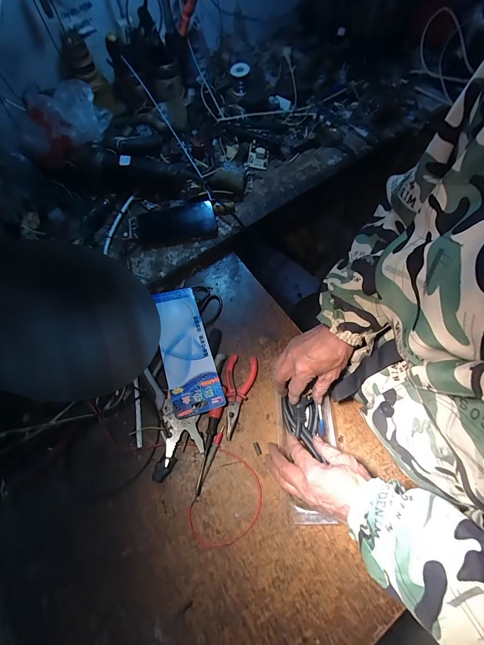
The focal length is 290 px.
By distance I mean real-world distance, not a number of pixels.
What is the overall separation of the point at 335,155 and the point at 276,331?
49.8 cm

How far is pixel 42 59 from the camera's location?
630 millimetres

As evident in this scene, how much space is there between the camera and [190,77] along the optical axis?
0.806 m

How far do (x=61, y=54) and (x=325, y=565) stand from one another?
1106 millimetres

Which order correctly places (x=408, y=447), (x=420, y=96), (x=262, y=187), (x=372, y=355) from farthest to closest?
(x=420, y=96) > (x=262, y=187) > (x=372, y=355) > (x=408, y=447)

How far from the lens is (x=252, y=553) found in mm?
426

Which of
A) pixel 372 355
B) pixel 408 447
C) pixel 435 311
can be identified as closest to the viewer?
pixel 435 311

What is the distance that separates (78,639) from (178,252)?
61.7 centimetres

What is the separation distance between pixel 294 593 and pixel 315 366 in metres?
0.315

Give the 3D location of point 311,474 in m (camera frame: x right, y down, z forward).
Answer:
(0.088, 0.193, 0.373)

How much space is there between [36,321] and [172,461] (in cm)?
35.8

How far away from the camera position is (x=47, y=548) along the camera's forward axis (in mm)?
425

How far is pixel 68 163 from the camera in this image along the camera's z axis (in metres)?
0.618

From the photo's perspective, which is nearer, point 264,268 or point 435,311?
point 435,311

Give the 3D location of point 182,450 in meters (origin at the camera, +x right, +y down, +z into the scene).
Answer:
(-0.097, 0.211, 0.484)

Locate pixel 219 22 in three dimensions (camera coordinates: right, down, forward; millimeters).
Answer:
(-60, -786, 771)

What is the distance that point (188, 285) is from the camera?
0.624m

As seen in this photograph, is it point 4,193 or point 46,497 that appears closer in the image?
point 46,497

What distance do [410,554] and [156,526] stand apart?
1.113ft

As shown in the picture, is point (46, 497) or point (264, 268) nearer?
point (46, 497)

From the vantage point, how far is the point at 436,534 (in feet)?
0.918

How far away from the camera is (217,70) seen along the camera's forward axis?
0.821 meters

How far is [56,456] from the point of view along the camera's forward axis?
1.562ft
